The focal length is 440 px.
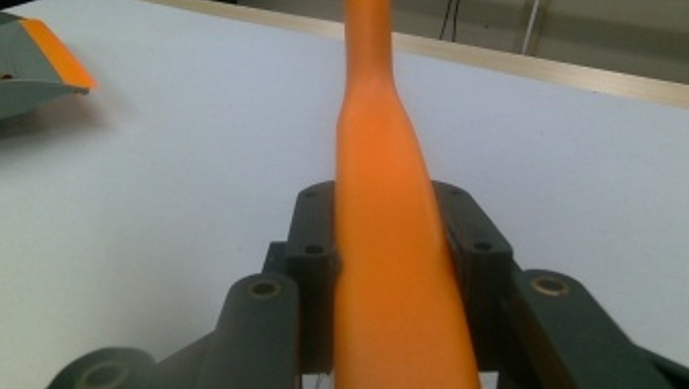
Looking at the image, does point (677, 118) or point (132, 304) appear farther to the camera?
point (677, 118)

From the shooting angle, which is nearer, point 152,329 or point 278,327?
point 278,327

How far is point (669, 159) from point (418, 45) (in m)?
0.26

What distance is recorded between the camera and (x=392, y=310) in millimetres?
76

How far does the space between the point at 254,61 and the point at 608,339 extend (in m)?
0.36

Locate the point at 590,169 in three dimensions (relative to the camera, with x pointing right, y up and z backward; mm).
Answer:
(142, 15, -254)

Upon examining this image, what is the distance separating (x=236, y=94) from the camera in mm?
322

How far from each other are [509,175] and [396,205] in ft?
0.57

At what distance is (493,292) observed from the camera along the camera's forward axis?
0.259 feet

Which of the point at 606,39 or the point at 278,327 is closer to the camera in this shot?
the point at 278,327

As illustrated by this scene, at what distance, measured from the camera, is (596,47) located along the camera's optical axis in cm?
126.7

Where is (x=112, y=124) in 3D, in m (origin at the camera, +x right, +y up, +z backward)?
(-0.154, 0.046, -0.289)

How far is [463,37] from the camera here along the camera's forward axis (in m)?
1.38

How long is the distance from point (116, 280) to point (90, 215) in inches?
2.00

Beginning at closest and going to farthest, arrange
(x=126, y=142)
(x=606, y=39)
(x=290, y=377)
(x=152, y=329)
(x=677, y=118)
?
(x=290, y=377) < (x=152, y=329) < (x=126, y=142) < (x=677, y=118) < (x=606, y=39)

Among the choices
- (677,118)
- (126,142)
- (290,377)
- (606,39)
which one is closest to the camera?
(290,377)

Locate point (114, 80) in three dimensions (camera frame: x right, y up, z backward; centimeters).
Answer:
(-18.1, 9.0, -34.2)

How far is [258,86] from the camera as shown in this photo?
334mm

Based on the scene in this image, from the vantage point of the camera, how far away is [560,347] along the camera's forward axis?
0.186 ft

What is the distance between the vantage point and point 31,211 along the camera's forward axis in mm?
221

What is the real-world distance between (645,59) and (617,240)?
1295mm

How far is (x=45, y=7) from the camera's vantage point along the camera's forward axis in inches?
19.14

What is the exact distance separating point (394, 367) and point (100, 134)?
0.900 feet
